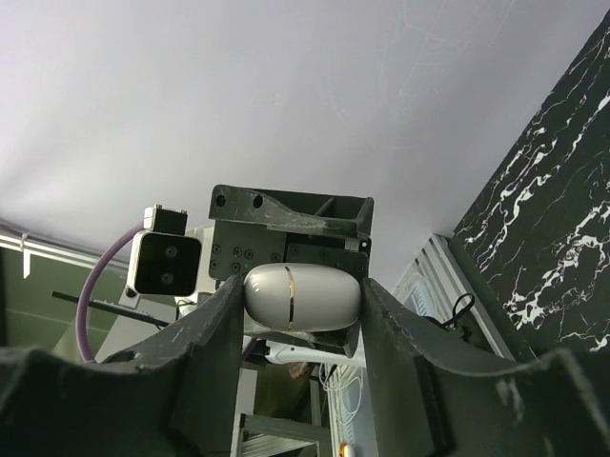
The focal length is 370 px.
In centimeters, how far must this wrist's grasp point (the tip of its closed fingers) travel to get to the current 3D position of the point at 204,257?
13.3

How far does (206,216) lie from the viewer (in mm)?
765

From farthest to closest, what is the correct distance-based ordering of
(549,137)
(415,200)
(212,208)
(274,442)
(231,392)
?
(274,442), (415,200), (549,137), (212,208), (231,392)

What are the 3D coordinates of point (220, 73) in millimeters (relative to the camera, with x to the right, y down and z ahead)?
(-145, -261, 611)

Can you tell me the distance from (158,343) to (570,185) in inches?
23.19

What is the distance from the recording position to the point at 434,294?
736 mm

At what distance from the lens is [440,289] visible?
720mm

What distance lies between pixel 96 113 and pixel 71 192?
181 mm

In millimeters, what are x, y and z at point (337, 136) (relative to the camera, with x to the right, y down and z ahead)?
(53, -174, 677)

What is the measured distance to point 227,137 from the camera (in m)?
0.67

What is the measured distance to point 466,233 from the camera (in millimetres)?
698

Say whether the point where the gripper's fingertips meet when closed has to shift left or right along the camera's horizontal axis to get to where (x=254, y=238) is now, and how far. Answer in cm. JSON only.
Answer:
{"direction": "left", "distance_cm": 3.2}

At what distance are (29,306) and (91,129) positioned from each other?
300.2 centimetres

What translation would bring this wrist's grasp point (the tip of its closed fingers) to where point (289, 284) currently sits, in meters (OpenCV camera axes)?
(-0.005, -0.001, -0.019)

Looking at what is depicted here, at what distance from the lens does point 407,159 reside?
705 mm

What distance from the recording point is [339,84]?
62.7 cm

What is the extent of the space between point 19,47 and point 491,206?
0.81 m

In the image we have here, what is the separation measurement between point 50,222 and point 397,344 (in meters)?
0.88

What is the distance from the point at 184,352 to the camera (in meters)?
0.07

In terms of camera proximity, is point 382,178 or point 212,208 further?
point 382,178

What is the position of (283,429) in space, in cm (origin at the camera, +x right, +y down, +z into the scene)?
(-16.1, 126.3, 237.1)

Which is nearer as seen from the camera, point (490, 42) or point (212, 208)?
point (212, 208)

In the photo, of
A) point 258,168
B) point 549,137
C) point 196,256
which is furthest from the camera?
point 258,168

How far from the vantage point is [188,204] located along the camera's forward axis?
74.8 centimetres

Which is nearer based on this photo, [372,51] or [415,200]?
[372,51]

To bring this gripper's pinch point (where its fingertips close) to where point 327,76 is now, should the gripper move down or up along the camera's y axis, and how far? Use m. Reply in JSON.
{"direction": "up", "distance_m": 0.279}

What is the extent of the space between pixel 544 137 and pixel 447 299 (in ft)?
1.04
